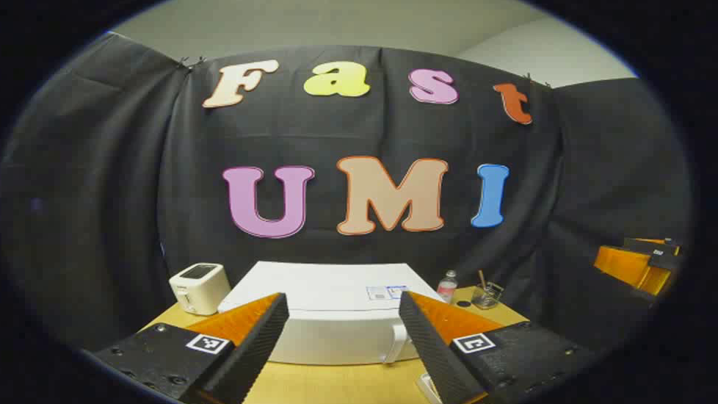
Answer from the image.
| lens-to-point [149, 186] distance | 59.3 centimetres |
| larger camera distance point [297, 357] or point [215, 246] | point [215, 246] |
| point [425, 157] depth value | 70.0 centimetres |
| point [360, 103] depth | 69.4 centimetres |
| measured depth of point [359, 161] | 69.2 centimetres |
